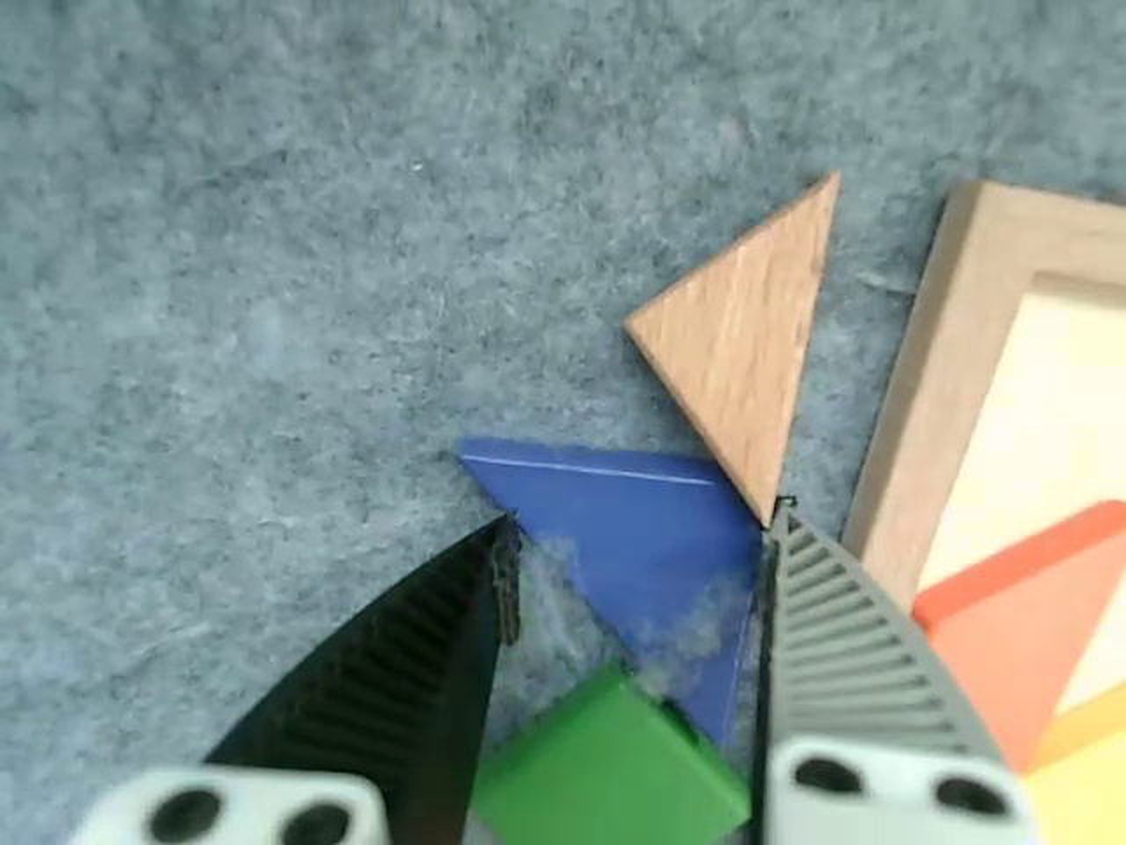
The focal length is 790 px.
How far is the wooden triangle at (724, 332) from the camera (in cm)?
10.8
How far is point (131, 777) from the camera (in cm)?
14.3
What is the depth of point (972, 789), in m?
0.073
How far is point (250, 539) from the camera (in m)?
0.128
